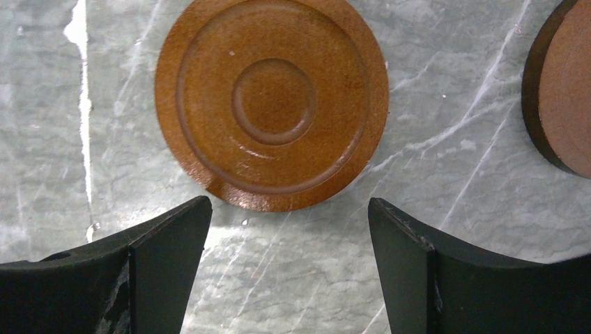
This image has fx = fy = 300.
In the gripper's forward direction, the gap from the tips to the coaster near [272, 76] measures 44 mm.
Measured sideways from the fingers, the position of the coaster near [272, 76] is 8 mm left.
